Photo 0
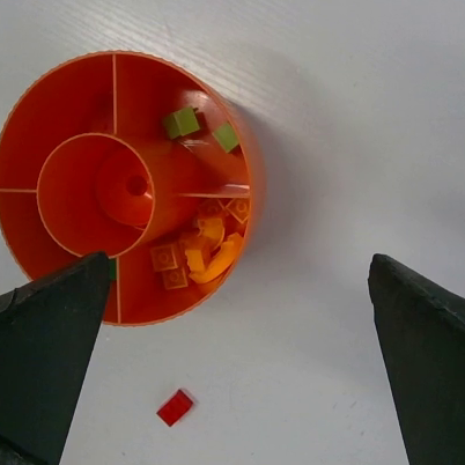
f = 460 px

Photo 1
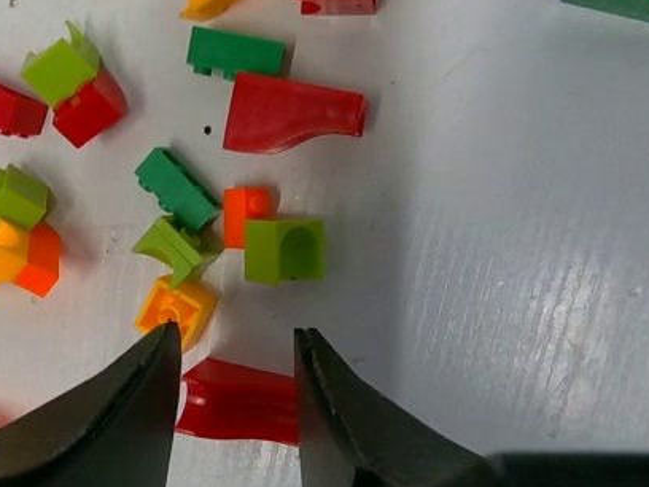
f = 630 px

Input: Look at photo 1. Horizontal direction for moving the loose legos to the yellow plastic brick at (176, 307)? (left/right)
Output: Left
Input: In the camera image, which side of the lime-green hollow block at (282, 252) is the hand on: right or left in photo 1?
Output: Left
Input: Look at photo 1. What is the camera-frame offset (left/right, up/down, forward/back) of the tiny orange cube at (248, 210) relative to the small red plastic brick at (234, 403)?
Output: Right 0.4 centimeters, up 5.0 centimeters, back 0.4 centimeters
